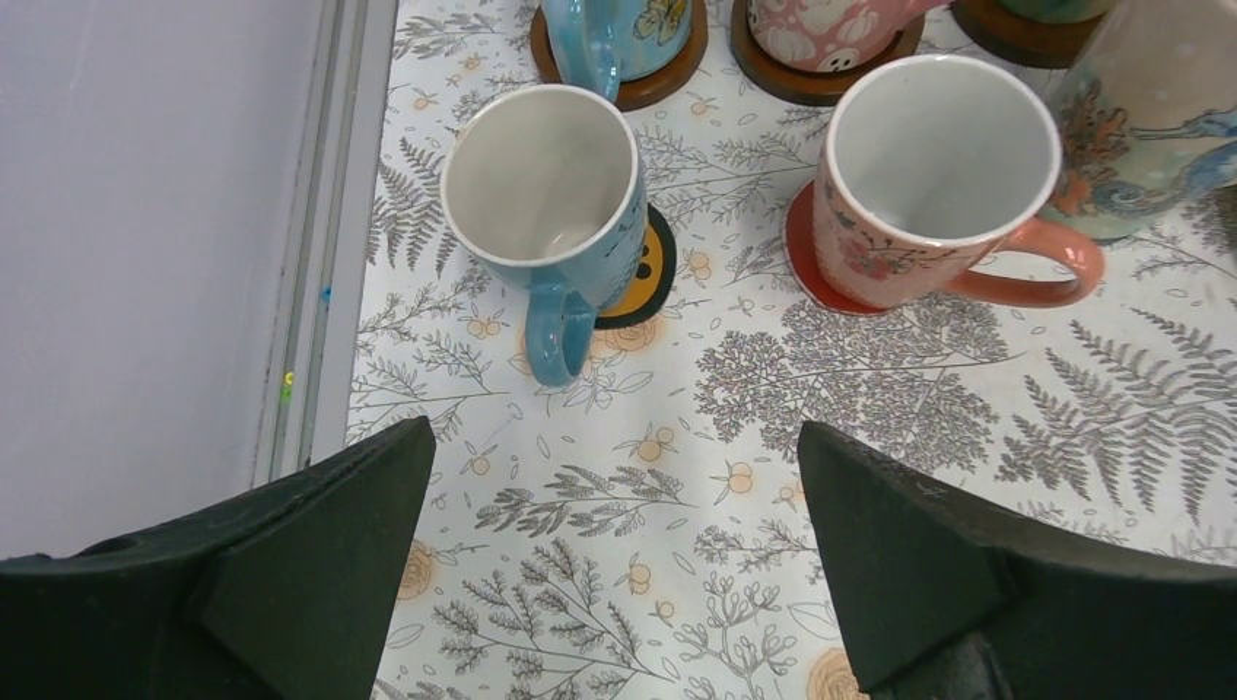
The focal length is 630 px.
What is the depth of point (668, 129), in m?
0.369
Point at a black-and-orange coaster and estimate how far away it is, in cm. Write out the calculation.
Position in the image: (642, 302)
Endpoints: (623, 327), (669, 226)
Size in the image = √((669 - 623)² + (327 - 226)²) = 111 px
Real size ≈ 6.3 cm
Depth = focal length · real size / size in the image = 630 · 6.3 / 111 = 35.8 cm
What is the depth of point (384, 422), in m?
0.345
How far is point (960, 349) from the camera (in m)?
0.311
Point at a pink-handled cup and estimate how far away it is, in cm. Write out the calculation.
Position in the image: (943, 146)
Endpoints: (956, 57), (958, 293)
Size in the image = √((958 - 956)² + (293 - 57)²) = 236 px
Real size ≈ 10.4 cm
Depth = focal length · real size / size in the image = 630 · 10.4 / 236 = 27.8 cm
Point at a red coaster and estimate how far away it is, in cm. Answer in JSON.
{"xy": [797, 234], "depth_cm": 33.8}
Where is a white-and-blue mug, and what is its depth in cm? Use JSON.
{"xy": [543, 183], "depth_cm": 31.3}
